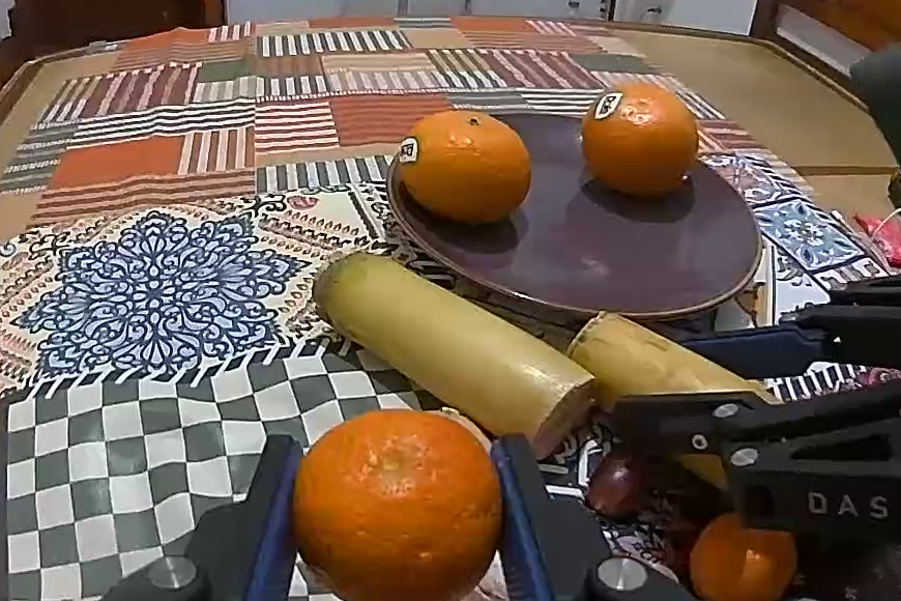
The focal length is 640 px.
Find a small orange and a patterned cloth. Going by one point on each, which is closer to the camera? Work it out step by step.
Small orange: at (396, 510), depth ≈ 9.3 cm
Patterned cloth: at (33, 426), depth ≈ 21.1 cm
Depths: 9.3 < 21.1
Answer: small orange
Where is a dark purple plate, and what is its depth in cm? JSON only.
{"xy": [585, 248], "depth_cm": 30.3}
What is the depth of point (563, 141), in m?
0.375
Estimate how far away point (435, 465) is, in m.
0.098
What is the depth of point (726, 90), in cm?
110.8
